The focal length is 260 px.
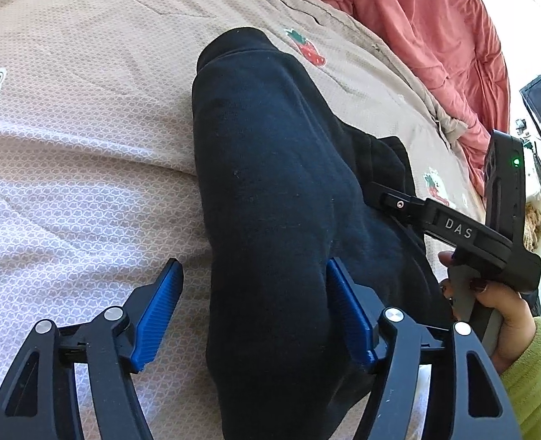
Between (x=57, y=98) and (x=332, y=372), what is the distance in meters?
0.215

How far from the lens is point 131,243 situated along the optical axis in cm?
11.7

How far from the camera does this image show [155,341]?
0.076 meters

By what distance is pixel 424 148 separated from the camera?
40.2cm

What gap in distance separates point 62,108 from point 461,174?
0.787m

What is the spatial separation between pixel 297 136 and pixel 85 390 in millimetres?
165

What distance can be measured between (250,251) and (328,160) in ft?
0.235

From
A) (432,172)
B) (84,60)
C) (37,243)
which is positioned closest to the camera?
(37,243)

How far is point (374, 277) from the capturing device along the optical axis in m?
0.137

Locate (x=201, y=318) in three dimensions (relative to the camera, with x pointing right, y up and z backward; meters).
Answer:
(-0.035, -0.052, -0.124)

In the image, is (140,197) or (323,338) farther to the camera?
(140,197)

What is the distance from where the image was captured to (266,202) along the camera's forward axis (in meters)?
0.099

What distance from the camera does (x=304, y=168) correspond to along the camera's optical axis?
11.5 cm

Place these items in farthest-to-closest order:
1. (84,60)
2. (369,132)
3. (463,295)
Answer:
(369,132) > (463,295) > (84,60)

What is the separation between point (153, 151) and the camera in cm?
13.8

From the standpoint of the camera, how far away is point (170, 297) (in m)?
0.097

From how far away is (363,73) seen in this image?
0.362 m

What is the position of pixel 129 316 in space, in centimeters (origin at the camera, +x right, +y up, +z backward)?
(-4.6, -3.3, -7.2)

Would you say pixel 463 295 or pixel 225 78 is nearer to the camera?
pixel 225 78

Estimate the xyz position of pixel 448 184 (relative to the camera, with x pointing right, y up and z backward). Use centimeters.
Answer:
(35.0, 6.1, -41.3)

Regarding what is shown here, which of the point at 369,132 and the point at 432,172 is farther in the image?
the point at 432,172

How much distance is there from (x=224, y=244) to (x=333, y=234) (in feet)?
0.185

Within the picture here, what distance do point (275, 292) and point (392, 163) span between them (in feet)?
0.535
